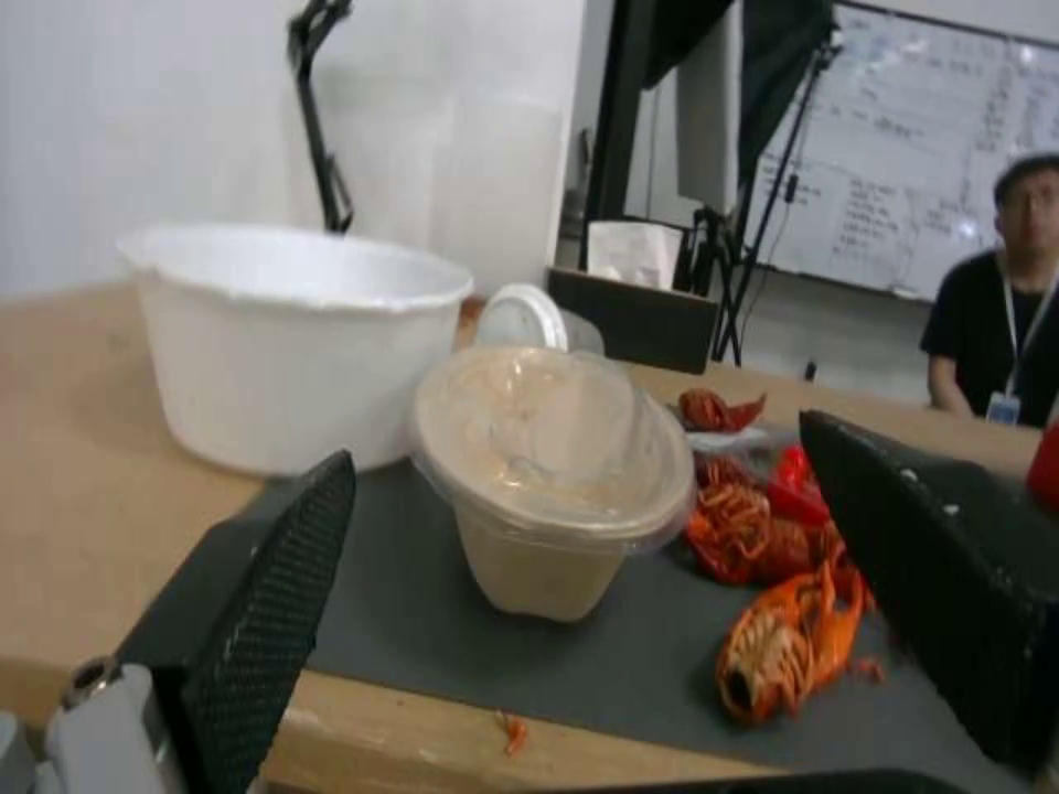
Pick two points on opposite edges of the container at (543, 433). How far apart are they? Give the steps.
Physical size ≈ 15.3 cm
Edge pixels: (500, 347), (614, 575)
Size in pixels = sqrt((614 - 500)^2 + (575 - 347)^2) = 255 px
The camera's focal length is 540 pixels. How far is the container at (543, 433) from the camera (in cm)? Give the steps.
Depth = focal length * physical size / size in pixels = 540 * 15.3 / 255 = 32.4 cm
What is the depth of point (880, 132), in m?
2.372
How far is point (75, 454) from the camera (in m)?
0.320
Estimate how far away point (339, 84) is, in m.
0.777
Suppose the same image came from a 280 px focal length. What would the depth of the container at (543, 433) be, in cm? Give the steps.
Depth = focal length * physical size / size in pixels = 280 * 15.3 / 255 = 16.8 cm
